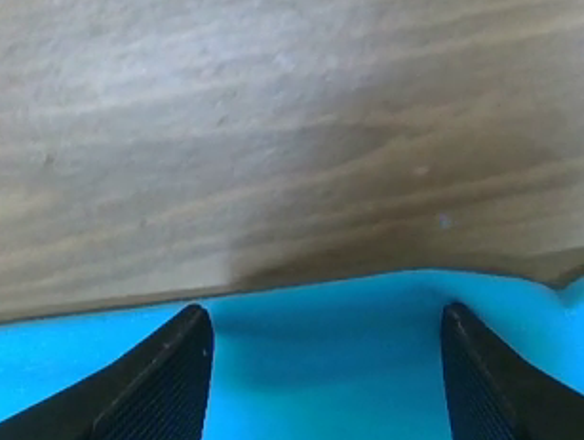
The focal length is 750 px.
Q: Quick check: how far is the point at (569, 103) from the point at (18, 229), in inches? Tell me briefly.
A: The real-world distance between the point at (569, 103) and the point at (18, 229) is approximately 4.7 in.
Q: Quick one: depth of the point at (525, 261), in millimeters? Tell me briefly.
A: Seen from the camera, the point at (525, 261) lies at a depth of 143 mm.
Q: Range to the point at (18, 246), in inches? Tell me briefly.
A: In camera coordinates, the point at (18, 246) has a depth of 6.7 in.
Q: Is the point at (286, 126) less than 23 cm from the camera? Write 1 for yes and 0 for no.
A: 1
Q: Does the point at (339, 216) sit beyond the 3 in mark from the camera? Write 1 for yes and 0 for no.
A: 1
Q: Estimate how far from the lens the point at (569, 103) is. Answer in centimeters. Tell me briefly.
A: The depth of the point at (569, 103) is 13.3 cm.
